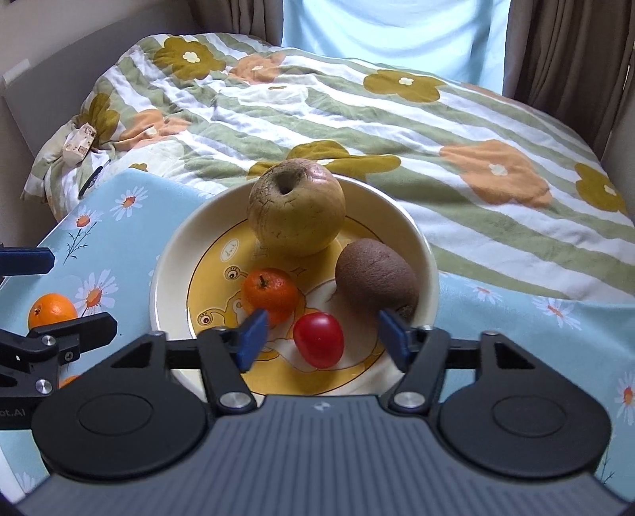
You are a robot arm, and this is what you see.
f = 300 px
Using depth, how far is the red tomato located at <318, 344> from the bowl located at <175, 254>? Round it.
5 in
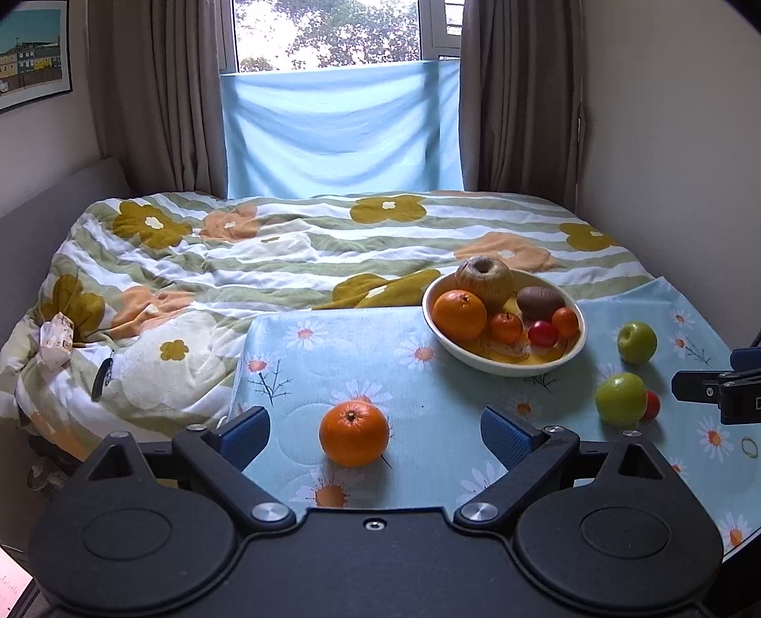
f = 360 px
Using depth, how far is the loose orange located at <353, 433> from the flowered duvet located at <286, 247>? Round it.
34 in
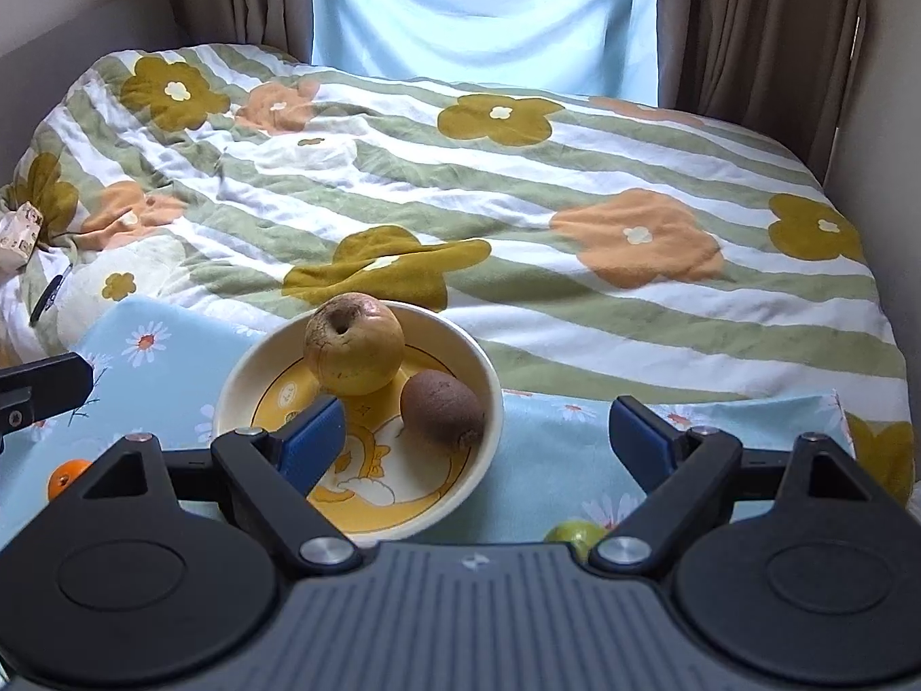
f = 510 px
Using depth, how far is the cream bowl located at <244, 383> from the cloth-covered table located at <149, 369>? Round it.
5 in
